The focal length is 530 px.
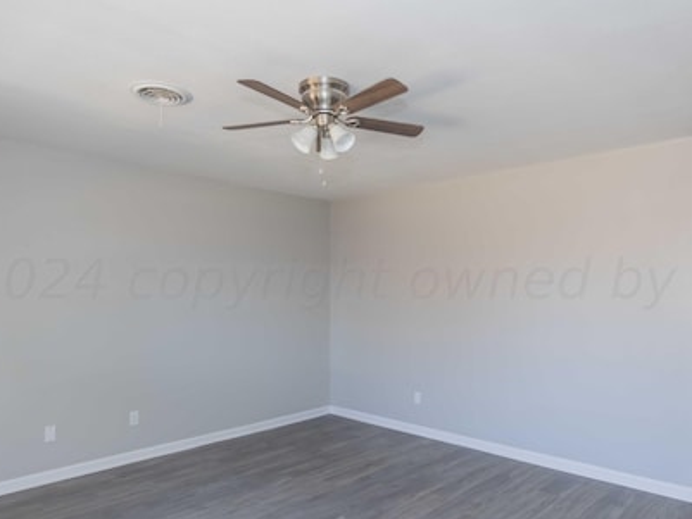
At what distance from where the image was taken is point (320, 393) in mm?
6042

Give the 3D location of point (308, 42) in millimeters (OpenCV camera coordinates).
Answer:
(-159, -923, 2302)

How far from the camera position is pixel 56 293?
4.11 meters

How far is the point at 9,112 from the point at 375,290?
11.9 feet

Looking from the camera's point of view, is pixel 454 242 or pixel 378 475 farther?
pixel 454 242

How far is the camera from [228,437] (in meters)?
5.10

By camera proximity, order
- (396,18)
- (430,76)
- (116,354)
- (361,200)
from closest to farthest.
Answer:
(396,18), (430,76), (116,354), (361,200)

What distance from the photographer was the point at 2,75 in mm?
2738

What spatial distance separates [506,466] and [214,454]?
252 centimetres

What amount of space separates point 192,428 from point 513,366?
117 inches

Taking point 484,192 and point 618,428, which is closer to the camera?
point 618,428

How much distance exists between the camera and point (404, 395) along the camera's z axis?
5.39 metres

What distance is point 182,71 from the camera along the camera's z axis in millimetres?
2639

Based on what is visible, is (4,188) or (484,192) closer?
(4,188)

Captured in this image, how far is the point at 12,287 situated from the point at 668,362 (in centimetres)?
476

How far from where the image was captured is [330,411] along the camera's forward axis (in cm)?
608

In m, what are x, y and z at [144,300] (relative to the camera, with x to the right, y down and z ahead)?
(-1.75, 0.37, 4.63)

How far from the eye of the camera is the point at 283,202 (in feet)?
18.9

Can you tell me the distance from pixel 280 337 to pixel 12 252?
2607 mm

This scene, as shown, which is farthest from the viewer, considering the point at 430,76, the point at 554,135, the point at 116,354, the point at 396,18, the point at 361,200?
the point at 361,200

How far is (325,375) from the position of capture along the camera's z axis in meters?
6.11

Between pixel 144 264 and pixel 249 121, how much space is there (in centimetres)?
193

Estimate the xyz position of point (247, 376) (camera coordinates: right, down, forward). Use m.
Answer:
(-0.99, 1.20, 5.34)
